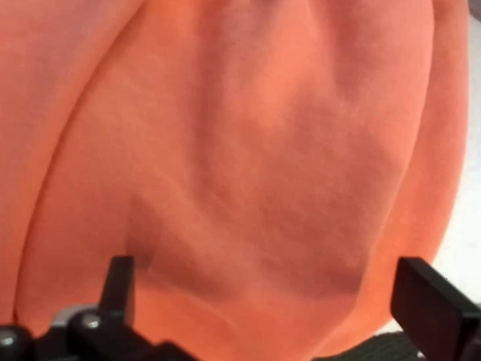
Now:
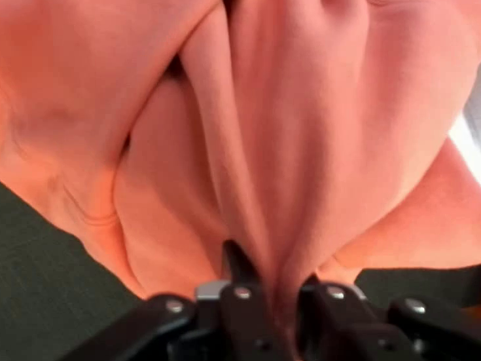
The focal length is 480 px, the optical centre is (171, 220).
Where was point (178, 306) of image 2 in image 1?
on the gripper
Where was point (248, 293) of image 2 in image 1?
on the gripper
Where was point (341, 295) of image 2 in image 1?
on the gripper
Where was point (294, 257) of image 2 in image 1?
moved
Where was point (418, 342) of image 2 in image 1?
on the gripper
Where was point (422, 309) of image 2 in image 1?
on the gripper
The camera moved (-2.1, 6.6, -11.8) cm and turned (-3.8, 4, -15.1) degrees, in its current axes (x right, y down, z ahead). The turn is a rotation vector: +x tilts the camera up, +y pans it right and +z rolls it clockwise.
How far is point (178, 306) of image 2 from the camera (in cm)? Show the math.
Same point in image 1: it moves with the camera, so can't triangulate
Estimated depth ≈ 11.9 cm
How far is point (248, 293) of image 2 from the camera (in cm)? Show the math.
Same point in image 1: it moves with the camera, so can't triangulate
Estimated depth ≈ 12.7 cm
